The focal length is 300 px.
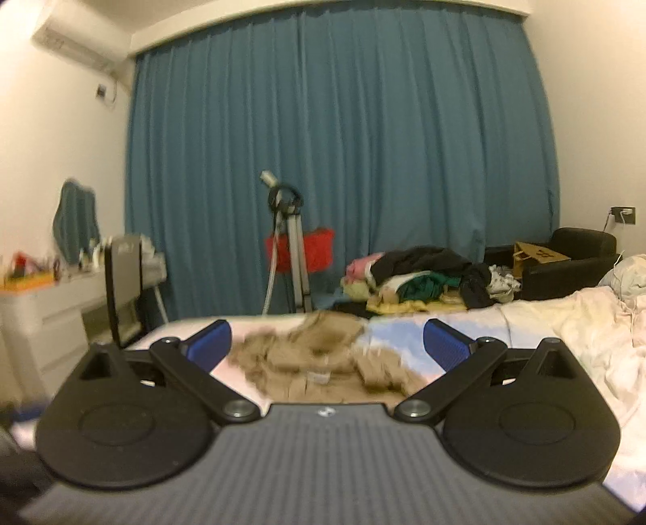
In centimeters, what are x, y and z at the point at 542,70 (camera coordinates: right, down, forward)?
(157.0, -129.2, 143.5)

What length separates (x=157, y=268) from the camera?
1.750 m

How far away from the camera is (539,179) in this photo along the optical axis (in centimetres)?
160.2

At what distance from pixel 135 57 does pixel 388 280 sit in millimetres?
2606

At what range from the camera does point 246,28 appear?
5.478ft

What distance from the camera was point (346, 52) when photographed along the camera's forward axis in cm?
163.6

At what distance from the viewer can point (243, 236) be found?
184.3 centimetres

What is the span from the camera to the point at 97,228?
1.568 m

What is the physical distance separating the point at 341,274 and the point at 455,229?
742 mm

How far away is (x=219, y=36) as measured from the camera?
1.690 meters

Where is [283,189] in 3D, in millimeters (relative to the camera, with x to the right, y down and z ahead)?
(-205, -298, 1452)

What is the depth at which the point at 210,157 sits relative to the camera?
5.913 ft

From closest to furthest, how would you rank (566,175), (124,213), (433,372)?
(433,372) → (566,175) → (124,213)

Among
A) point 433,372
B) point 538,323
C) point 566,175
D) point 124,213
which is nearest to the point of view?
point 433,372

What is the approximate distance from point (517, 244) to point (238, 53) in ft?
7.307

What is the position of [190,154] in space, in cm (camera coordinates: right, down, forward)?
(-90.7, -64.4, 180.5)

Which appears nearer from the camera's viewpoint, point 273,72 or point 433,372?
point 433,372

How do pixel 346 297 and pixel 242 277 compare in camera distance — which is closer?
pixel 346 297

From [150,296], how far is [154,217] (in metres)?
0.563

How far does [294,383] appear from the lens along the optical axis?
1.618 feet

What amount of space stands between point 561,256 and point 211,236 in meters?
2.182

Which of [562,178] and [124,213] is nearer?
[562,178]

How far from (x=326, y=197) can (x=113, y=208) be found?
1.537 m
